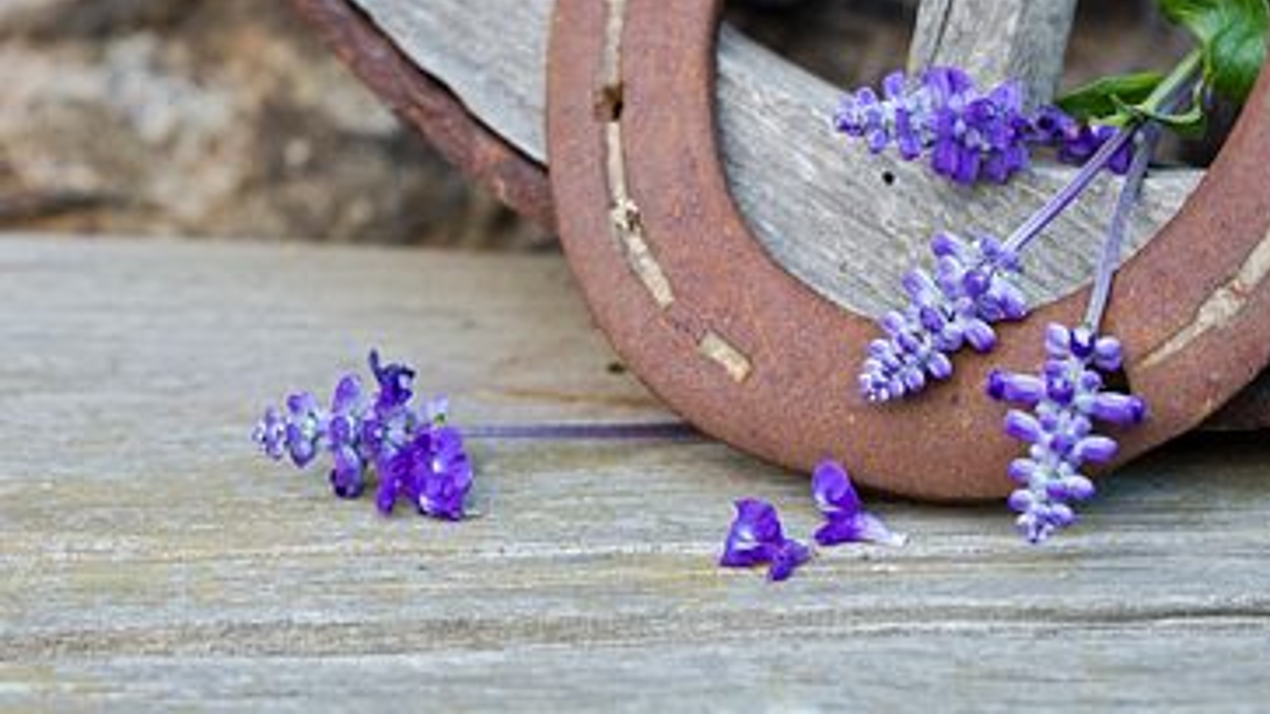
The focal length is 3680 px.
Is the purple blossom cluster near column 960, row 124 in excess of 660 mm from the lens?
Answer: no
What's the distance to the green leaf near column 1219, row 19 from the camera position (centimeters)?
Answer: 53 cm
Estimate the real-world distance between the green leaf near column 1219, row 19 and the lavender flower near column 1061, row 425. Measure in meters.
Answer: 0.07 m
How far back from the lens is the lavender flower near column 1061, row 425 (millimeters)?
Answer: 484 mm
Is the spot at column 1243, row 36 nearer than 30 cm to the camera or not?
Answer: no
